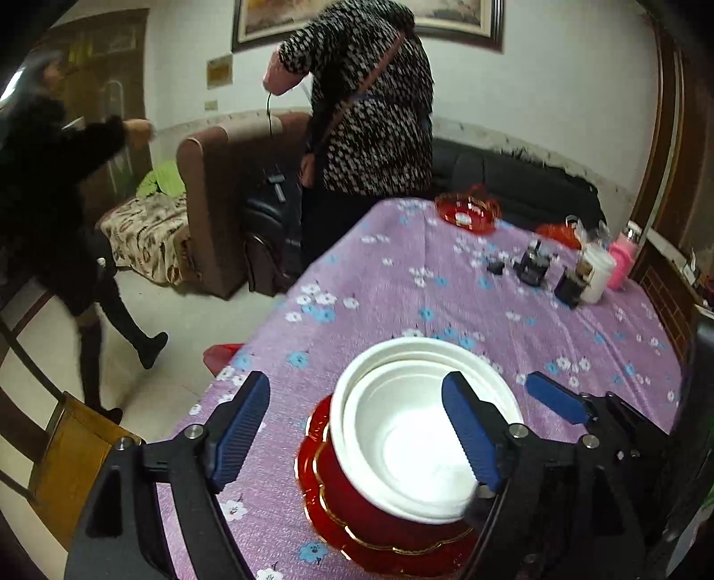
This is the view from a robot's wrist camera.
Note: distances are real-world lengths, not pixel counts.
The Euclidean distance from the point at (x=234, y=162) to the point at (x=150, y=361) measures 1.05 m.
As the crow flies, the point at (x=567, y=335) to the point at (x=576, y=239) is 0.92 m.
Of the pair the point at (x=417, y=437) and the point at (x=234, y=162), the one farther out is the point at (x=234, y=162).
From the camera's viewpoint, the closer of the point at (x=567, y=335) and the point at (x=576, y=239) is the point at (x=567, y=335).
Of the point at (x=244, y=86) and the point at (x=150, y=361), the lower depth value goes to the point at (x=150, y=361).
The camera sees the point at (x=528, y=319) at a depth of 0.39 m.
